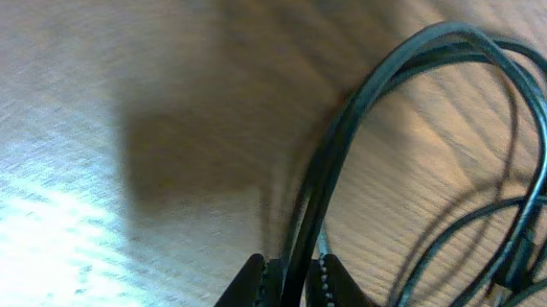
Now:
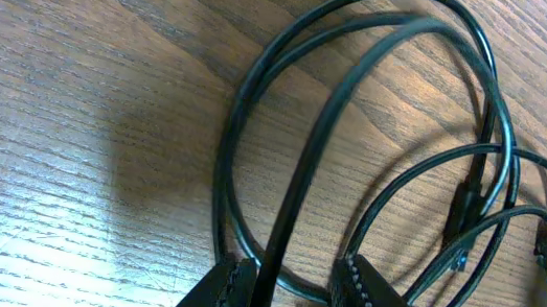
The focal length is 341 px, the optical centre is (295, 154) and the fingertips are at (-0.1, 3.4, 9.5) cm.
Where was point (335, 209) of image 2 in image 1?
[403, 235]
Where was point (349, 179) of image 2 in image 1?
[421, 207]
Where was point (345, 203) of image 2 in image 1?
[414, 230]
